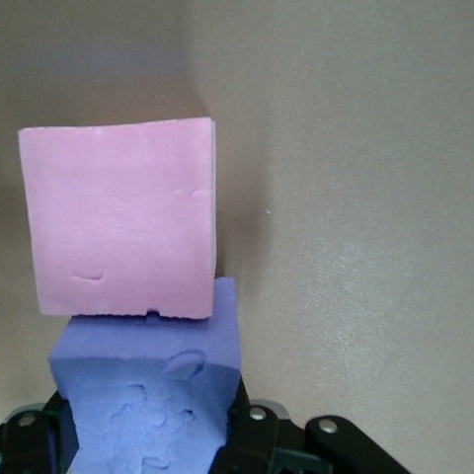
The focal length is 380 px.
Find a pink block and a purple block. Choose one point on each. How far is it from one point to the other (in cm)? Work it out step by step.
Pink block: pixel (120, 195), depth ≈ 11.9 cm
Purple block: pixel (149, 384), depth ≈ 12.1 cm
Gap across the image ≈ 6.0 cm
Depth gap = 12.1 − 11.9 = 0.2 cm
Distance = √(gap across the image² + depth gap²) = √(6.0² + 0.2²) = 6.0 cm
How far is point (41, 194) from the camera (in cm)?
12.2
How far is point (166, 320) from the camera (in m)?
0.130
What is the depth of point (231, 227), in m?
0.177
